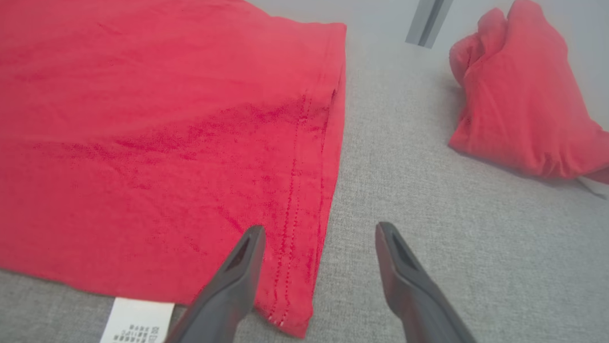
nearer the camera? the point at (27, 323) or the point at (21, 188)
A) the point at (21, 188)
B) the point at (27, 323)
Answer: B)
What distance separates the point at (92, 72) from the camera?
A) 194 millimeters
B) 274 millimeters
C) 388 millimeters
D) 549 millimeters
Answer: A)
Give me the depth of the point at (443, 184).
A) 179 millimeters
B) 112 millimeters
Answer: A)
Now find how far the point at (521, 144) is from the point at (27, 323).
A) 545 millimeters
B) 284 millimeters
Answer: B)
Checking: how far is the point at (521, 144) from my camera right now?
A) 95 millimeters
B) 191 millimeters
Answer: B)
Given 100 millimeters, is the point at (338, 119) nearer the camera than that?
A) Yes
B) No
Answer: B)
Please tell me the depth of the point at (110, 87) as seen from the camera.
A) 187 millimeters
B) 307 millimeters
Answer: A)
